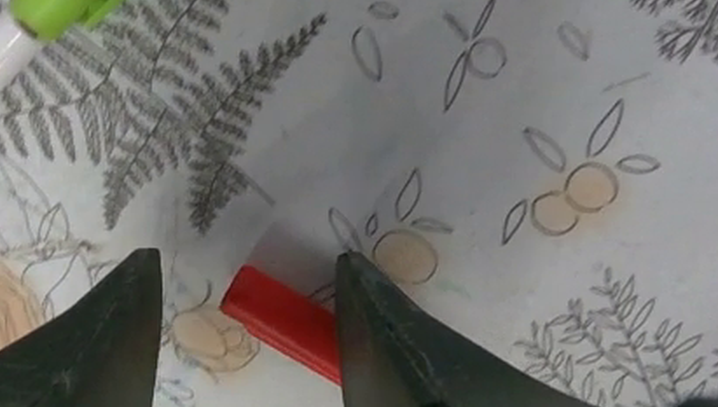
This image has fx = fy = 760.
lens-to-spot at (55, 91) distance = 5.6 in
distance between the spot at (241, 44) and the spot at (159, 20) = 0.6 in
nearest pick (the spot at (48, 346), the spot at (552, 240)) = the spot at (48, 346)
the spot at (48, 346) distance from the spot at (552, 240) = 3.8 in
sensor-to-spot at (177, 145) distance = 5.7 in
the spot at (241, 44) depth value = 5.4 in
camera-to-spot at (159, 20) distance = 5.4 in
